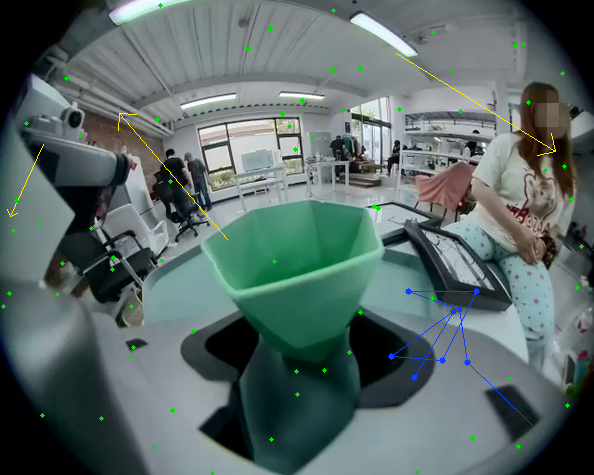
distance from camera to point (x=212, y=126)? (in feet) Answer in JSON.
{"result_ft": 10.5}
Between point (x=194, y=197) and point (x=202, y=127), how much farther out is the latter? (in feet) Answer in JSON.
{"result_ft": 3.6}
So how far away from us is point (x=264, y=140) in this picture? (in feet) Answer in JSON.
{"result_ft": 13.1}
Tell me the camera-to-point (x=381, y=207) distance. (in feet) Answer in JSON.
{"result_ft": 1.0}
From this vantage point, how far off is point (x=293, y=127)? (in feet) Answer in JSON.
{"result_ft": 13.4}
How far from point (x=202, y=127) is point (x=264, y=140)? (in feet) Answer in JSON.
{"result_ft": 6.5}
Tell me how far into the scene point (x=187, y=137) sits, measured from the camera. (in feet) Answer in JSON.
{"result_ft": 9.7}
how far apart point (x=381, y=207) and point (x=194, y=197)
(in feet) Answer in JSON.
{"result_ft": 8.7}
